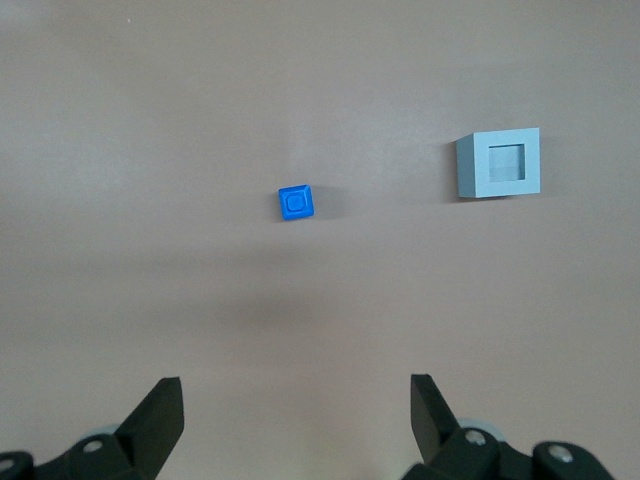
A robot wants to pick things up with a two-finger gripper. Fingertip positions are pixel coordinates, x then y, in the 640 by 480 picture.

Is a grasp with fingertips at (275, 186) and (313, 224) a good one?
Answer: Yes

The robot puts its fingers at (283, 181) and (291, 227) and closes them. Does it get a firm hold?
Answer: Yes

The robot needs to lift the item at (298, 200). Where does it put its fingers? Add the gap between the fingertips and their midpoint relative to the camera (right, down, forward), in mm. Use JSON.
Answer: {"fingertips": [[276, 206], [319, 198]], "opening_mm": 67, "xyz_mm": [-40, -58, 582]}

